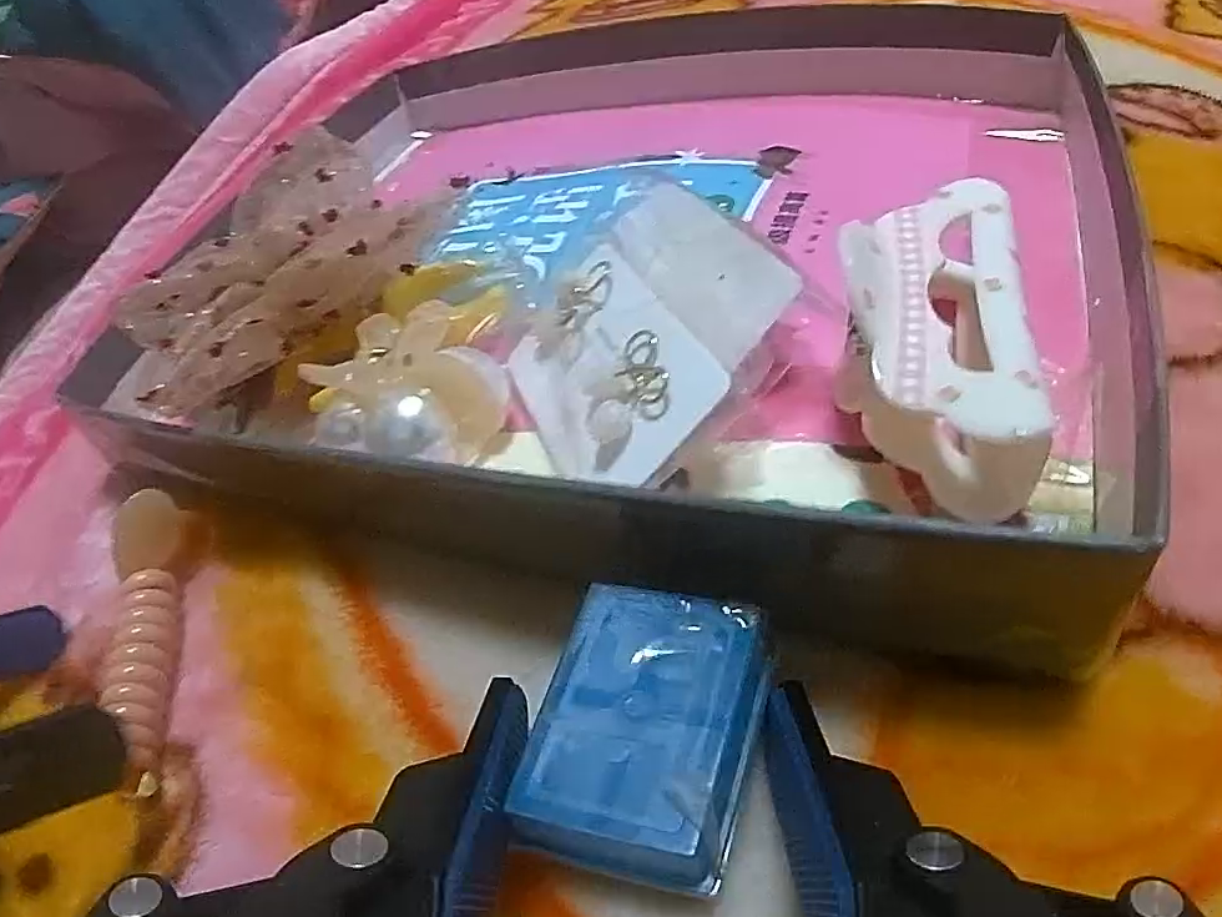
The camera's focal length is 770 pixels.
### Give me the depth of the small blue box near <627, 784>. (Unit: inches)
As far as I can tell, the small blue box near <627, 784> is 4 in from the camera.

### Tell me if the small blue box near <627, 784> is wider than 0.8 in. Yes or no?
yes

